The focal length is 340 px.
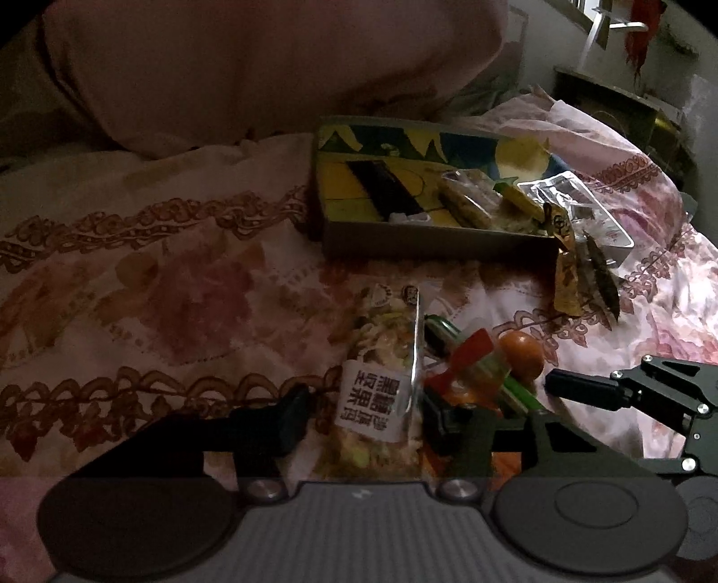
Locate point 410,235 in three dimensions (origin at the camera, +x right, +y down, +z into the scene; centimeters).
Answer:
(3.5, -5.7, 24.3)

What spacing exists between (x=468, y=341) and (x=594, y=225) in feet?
0.789

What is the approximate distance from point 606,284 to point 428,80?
1.572 ft

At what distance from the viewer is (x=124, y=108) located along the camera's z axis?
309 mm

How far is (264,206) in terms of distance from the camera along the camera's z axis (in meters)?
0.257

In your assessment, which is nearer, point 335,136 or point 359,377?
point 359,377

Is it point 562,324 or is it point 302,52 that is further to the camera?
point 302,52

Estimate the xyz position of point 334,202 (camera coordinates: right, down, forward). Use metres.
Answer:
(-0.027, -0.103, 0.301)

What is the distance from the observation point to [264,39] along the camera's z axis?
387 mm

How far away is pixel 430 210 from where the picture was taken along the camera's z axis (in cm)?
31.5

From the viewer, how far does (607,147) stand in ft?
1.380

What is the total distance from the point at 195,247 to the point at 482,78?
2.875 ft

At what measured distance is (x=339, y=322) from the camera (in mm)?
201

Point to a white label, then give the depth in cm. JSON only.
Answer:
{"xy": [382, 372], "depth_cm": 13.8}

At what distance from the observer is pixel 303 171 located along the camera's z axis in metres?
0.312

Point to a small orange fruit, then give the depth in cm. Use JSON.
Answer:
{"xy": [523, 354], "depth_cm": 17.8}

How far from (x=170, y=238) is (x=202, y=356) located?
10.3 cm

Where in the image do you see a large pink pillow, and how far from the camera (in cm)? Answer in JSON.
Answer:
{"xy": [269, 67], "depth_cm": 43.1}

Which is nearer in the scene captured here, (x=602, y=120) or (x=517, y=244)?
(x=517, y=244)

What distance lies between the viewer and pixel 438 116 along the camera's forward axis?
1.952 ft
